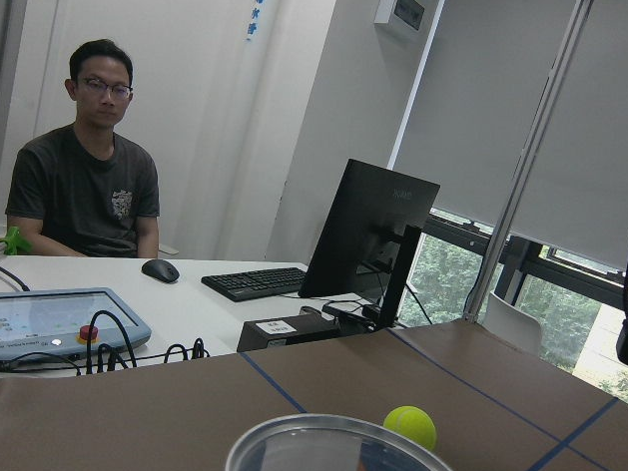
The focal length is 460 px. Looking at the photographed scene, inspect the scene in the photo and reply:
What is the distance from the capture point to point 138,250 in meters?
1.667

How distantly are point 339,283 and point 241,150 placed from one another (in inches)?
66.58

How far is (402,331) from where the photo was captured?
1063 mm

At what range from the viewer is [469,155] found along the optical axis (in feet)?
8.323

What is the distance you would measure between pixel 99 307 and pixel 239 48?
2.014m

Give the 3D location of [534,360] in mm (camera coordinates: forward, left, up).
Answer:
(1134, -541, -308)

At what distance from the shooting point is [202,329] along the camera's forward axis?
1018 mm

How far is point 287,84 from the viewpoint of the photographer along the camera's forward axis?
7.767 feet

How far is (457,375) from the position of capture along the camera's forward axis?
3.009 feet

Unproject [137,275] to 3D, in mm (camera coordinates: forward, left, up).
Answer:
(1205, 459, -105)

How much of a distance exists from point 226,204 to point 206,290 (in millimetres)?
1470

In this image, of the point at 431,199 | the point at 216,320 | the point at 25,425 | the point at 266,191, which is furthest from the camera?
the point at 266,191

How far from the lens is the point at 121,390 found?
57.3 cm

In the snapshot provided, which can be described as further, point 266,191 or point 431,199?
point 266,191

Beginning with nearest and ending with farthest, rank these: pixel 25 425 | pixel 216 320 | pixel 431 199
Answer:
pixel 25 425, pixel 216 320, pixel 431 199

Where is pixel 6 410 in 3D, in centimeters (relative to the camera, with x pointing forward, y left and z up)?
(48.6, 32.5, -18.5)

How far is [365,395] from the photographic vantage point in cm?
73.6

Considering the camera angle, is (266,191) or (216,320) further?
(266,191)

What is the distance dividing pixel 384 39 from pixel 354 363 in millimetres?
2114

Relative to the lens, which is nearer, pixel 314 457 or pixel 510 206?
pixel 314 457

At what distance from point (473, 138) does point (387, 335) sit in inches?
72.12

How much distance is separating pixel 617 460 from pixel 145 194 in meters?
1.526

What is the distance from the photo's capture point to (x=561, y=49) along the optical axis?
116.7 cm
